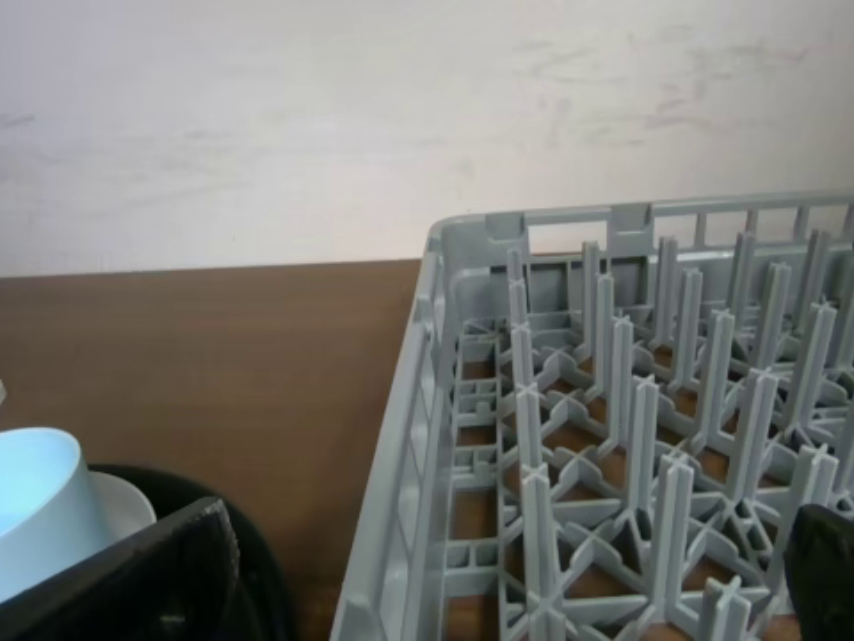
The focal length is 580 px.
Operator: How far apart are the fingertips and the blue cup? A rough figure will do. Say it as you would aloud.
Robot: Two hundred seventeen millimetres.
